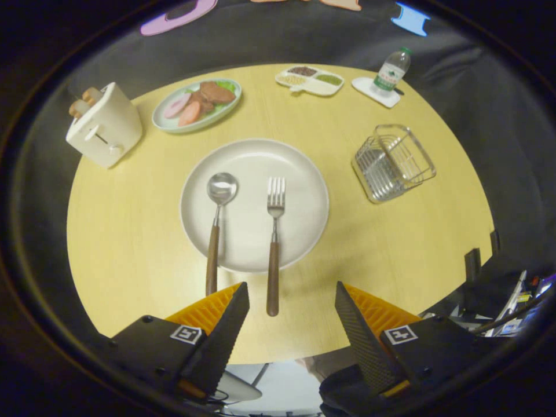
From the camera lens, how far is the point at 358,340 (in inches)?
2.86

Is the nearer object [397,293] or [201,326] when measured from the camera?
[201,326]

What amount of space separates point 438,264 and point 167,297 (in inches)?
18.17

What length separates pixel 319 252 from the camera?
25.3cm

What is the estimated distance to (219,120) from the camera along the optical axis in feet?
1.078

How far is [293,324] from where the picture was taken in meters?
0.220

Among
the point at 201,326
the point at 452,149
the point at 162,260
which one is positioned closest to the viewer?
the point at 201,326

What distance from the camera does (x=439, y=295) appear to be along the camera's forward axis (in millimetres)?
213

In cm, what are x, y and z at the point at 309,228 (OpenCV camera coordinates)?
(4.2, 3.0, 24.8)

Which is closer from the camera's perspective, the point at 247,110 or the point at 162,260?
the point at 162,260

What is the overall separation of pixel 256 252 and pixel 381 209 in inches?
8.20

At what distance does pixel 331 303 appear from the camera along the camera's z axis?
0.748 ft

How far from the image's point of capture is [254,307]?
22.9 centimetres

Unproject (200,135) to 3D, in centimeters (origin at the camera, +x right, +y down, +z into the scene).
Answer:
(-15.0, -15.8, 31.5)

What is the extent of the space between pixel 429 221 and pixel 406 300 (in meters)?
0.169

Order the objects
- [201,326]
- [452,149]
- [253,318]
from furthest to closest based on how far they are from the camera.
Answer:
[452,149] > [253,318] > [201,326]

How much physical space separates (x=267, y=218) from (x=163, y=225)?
169mm

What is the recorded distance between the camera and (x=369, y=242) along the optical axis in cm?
25.6

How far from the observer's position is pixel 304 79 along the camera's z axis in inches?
14.56

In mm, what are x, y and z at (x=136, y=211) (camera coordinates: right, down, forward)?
(-251, 3, 268)

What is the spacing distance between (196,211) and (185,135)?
0.192 meters

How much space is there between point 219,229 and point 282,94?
0.358 m

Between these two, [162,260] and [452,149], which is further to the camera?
[452,149]
